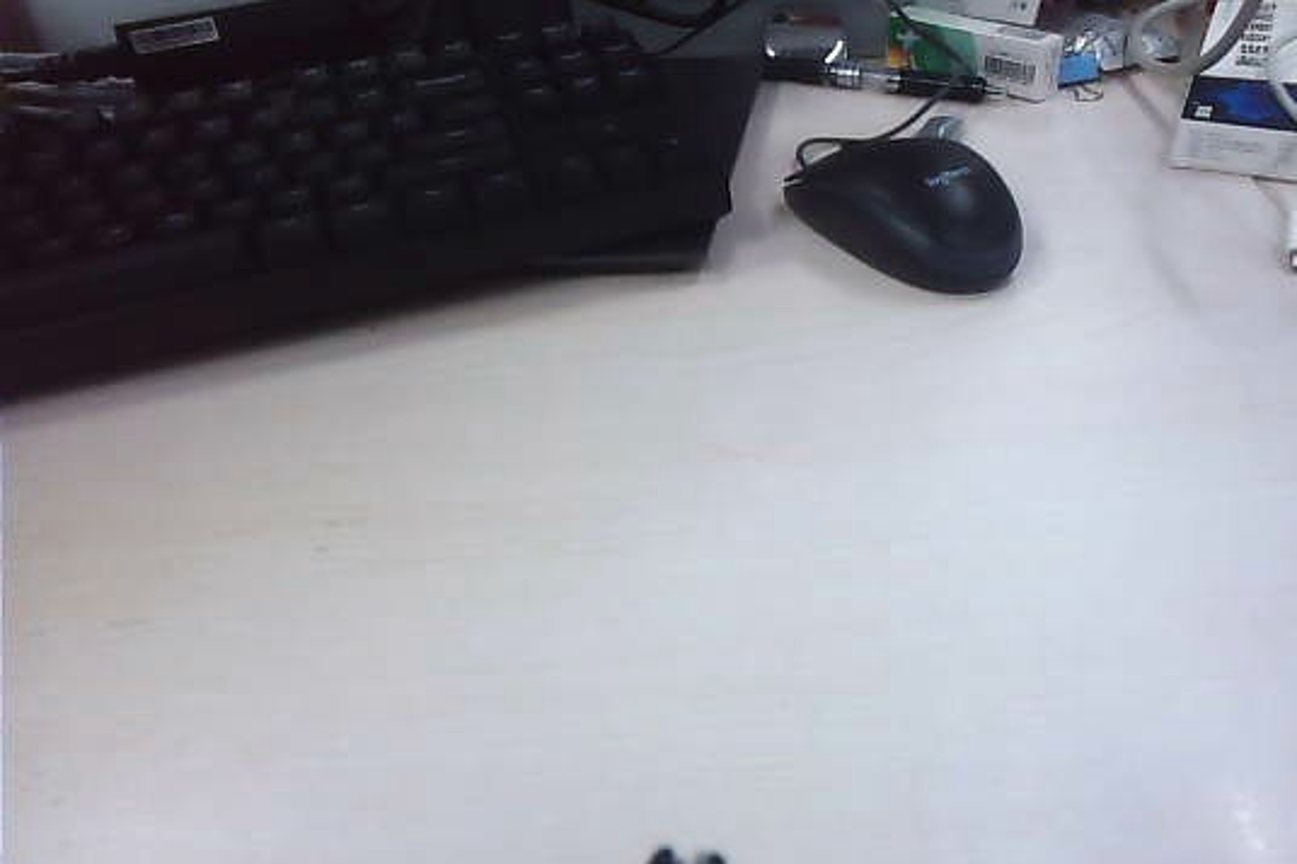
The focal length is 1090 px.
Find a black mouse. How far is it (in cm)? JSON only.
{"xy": [915, 206], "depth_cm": 40.0}
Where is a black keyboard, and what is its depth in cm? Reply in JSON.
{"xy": [185, 219], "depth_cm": 37.8}
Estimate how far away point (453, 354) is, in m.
0.38
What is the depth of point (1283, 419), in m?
0.34
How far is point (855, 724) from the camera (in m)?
0.25
